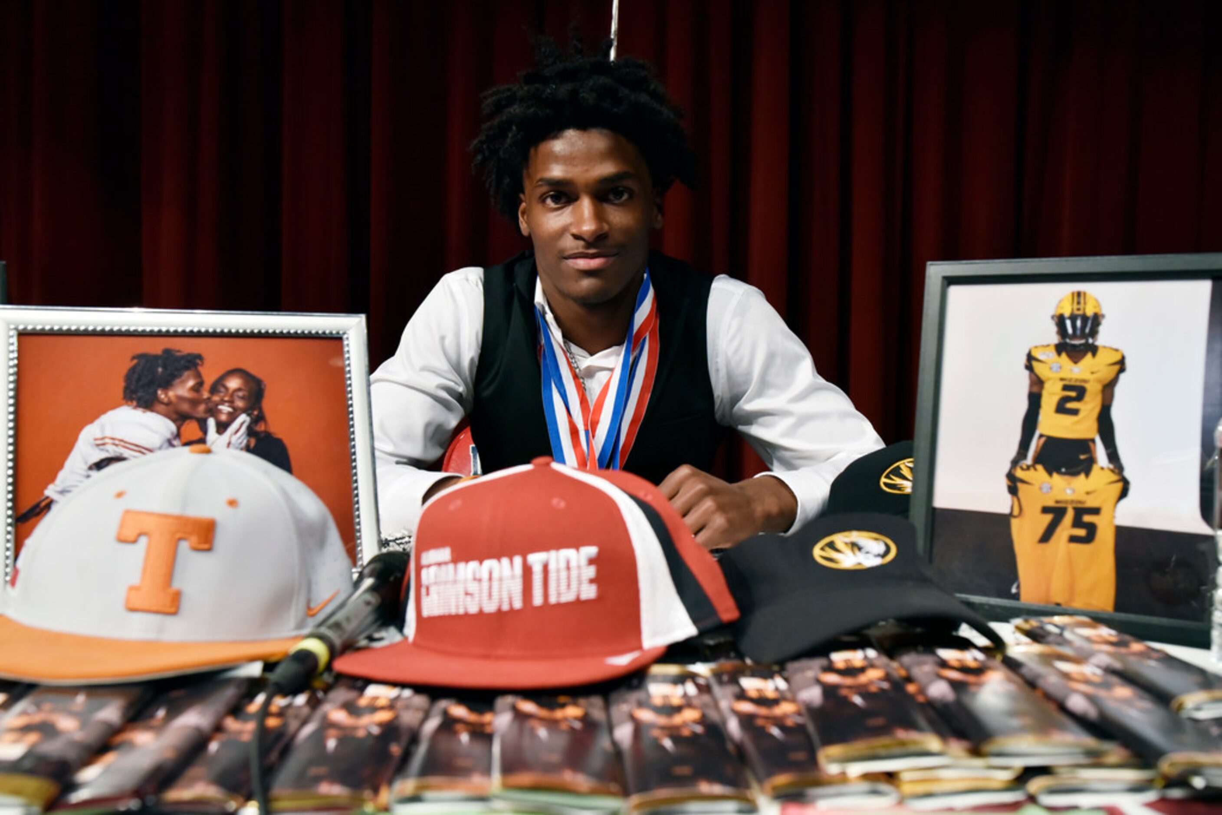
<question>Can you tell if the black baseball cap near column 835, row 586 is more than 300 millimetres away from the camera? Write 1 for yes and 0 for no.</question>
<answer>1</answer>
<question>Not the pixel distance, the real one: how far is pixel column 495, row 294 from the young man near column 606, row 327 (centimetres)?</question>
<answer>About 13.6 centimetres, straight-line.</answer>
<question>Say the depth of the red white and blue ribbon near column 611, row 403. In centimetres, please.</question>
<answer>It's 110.2 centimetres away.</answer>
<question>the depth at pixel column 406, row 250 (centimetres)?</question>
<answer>Maybe 158.1 centimetres.</answer>
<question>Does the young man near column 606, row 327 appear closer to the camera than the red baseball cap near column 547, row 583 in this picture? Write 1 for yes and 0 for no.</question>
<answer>0</answer>
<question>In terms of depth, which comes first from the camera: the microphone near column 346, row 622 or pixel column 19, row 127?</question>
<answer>Should be the microphone near column 346, row 622.</answer>
